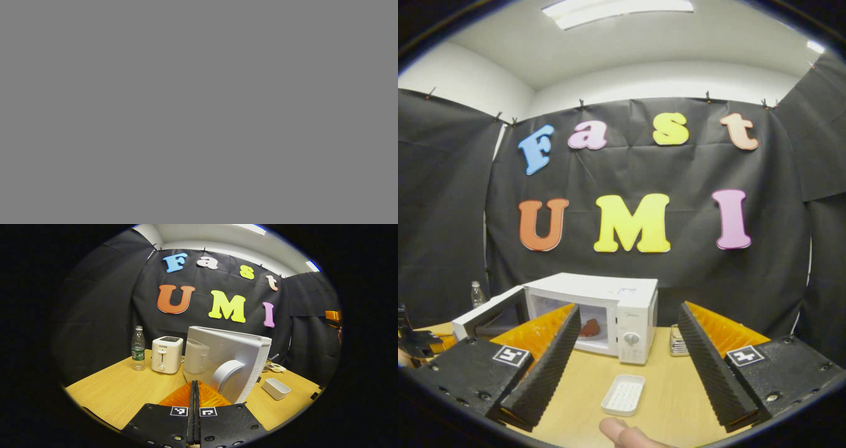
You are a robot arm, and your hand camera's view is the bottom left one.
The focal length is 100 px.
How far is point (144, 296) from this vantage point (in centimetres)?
67.1

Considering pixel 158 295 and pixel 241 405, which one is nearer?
pixel 241 405

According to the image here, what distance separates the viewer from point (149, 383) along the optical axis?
0.298 m

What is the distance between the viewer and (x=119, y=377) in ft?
0.885

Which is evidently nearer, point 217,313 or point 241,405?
point 241,405

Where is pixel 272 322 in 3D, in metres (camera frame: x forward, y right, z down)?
(0.773, 0.745, -0.171)

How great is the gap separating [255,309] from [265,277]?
24.75 inches

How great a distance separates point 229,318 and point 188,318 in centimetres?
34.5

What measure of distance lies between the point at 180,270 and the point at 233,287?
0.530m

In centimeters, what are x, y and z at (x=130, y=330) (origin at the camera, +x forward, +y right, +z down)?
(69.0, -55.7, -6.4)

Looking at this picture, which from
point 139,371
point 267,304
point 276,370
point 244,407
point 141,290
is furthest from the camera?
point 267,304

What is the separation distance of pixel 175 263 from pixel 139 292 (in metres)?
0.482

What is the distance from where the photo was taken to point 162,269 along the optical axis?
689mm

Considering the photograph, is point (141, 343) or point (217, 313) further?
point (217, 313)

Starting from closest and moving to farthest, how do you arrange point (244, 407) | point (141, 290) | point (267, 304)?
point (244, 407)
point (141, 290)
point (267, 304)

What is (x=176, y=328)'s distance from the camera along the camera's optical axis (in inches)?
29.25

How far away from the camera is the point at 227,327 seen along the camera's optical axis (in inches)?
30.95

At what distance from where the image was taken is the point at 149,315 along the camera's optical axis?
704 millimetres

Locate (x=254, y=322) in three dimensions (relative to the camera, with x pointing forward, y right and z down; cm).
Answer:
(77.5, 51.2, -15.4)

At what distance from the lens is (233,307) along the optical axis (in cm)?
78.2

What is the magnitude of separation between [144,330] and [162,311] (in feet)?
0.725

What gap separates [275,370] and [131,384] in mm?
786

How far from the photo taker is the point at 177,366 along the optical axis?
0.429 m
